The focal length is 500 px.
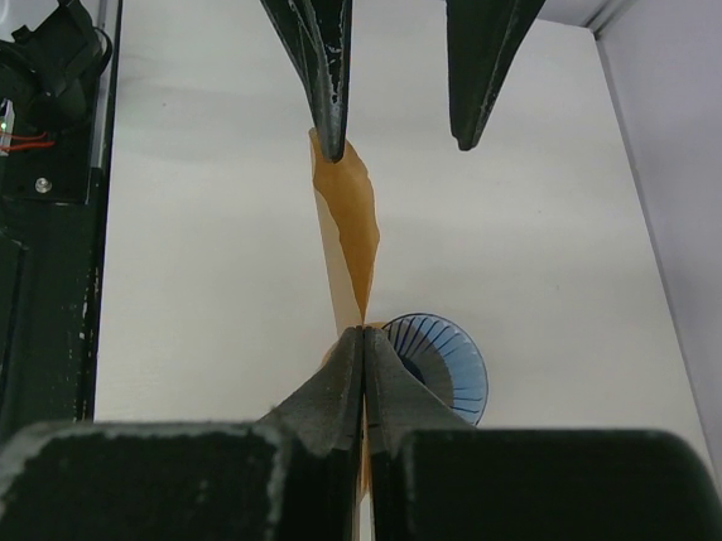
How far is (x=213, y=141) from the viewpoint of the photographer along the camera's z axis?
0.556 metres

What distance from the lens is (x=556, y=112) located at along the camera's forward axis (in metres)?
0.720

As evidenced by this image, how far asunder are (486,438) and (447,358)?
34.3 cm

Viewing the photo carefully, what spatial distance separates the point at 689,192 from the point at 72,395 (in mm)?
765

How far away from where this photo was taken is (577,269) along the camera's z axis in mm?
636

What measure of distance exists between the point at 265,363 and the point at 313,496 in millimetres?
461

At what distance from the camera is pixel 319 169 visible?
0.173 meters

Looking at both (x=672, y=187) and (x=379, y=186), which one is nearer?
(x=379, y=186)

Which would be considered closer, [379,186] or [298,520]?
[298,520]

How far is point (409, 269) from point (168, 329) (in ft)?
0.871

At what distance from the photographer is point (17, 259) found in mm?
459

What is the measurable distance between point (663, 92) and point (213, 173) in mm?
633

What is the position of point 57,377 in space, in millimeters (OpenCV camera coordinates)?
(-271, 96, 437)

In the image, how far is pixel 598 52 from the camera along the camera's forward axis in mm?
797

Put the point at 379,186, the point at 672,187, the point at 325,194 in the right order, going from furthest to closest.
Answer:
1. the point at 672,187
2. the point at 379,186
3. the point at 325,194

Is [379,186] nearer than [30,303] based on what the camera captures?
No

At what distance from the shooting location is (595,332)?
0.611m

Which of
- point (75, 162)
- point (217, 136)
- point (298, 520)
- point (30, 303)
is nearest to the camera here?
point (298, 520)

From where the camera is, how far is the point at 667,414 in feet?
1.967

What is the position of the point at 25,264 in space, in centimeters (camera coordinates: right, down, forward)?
(-31.3, -0.6, 46.0)

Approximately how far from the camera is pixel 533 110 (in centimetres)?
70.9

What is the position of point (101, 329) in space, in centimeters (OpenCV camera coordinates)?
(-24.4, 5.6, 46.3)

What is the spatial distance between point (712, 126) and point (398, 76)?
0.412m
